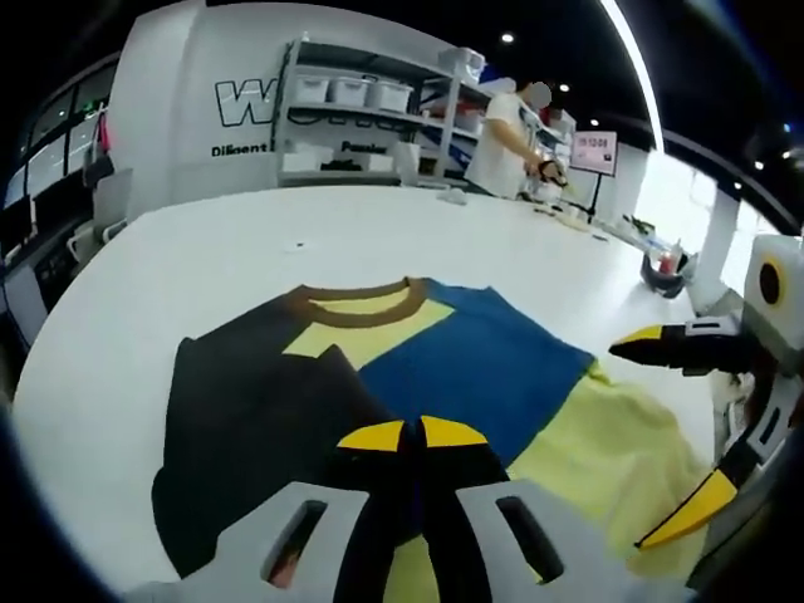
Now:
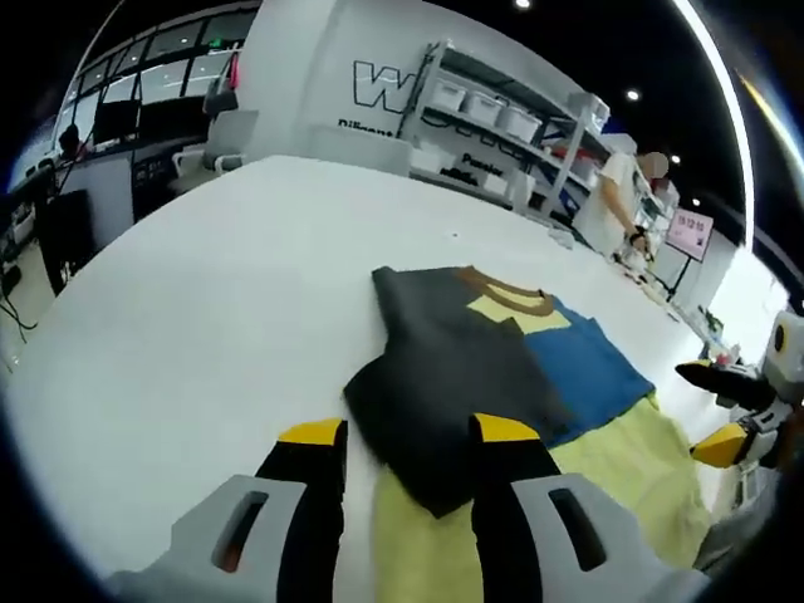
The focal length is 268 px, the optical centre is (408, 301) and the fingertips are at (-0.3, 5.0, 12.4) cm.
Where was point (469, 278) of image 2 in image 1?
[294, 305]
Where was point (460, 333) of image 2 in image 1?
[265, 397]
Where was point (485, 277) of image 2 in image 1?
[322, 292]
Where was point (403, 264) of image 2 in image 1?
[231, 311]
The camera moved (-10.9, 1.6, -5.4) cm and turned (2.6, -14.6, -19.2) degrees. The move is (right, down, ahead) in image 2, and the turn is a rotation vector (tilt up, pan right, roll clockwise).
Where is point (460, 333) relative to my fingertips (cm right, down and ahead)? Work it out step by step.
Match in image 1: (265, 397)
Lens distortion: too large to triangulate
Estimated depth: about 20.5 cm
Right of the camera = (x - centre x) * depth / focal length = (460 - 408) * 20.5 / 268 = 4.0 cm
Down from the camera = (y - centre y) * depth / focal length = (333 - 301) * 20.5 / 268 = 2.4 cm
From the fingertips = (right, down, depth) - fingertips = (4.0, 2.4, 20.5) - (-0.3, 5.0, 12.4) = (4.3, -2.6, 8.1) cm
Would closing now pinch that exact spot? no
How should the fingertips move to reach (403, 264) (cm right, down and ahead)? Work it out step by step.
Match in image 1: (231, 311)
Lens distortion: too large to triangulate
Estimated depth: about 29.4 cm
Right of the camera = (x - centre x) * depth / focal length = (403 - 408) * 29.4 / 268 = -0.5 cm
Down from the camera = (y - centre y) * depth / focal length = (264 - 301) * 29.4 / 268 = -4.1 cm
From the fingertips = (right, down, depth) - fingertips = (-0.5, -4.1, 29.4) - (-0.3, 5.0, 12.4) = (-0.2, -9.1, 17.0) cm
Would closing now pinch that exact spot? no
